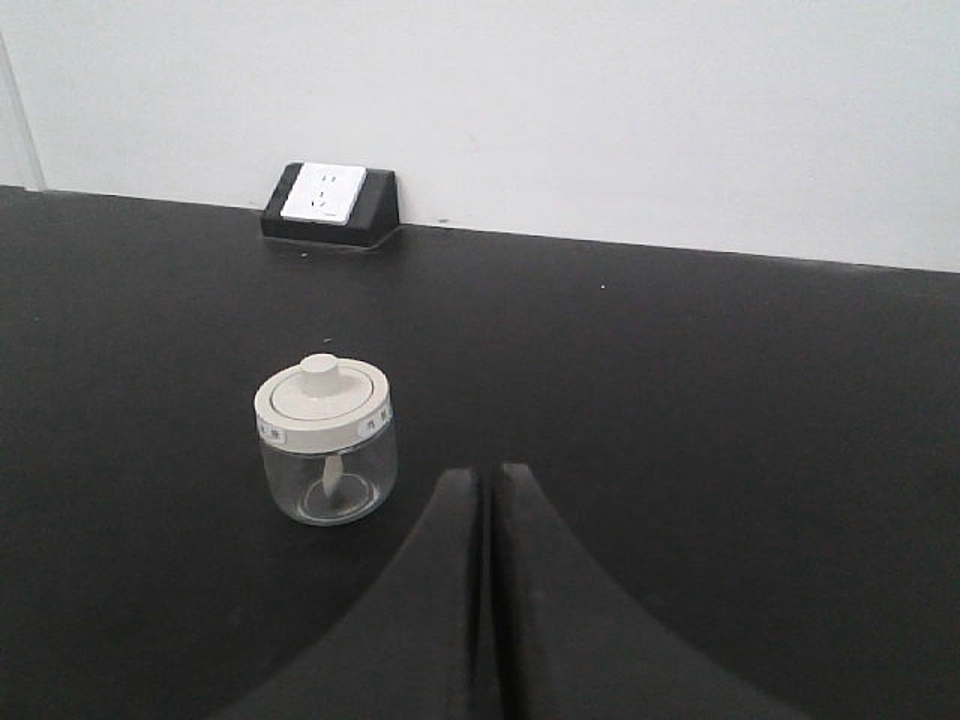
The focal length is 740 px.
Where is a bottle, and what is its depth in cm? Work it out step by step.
Location: (324, 413)
Edges: (315, 354), (340, 523)
Apparent size = sqrt((340 - 315)**2 + (523 - 354)**2) = 171 px
Actual size ~ 10.5 cm
Distance = focal length * actual size / apparent size = 740 * 10.5 / 171 = 45.4 cm
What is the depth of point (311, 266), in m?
0.833
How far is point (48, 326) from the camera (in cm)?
72.5
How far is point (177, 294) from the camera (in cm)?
77.7
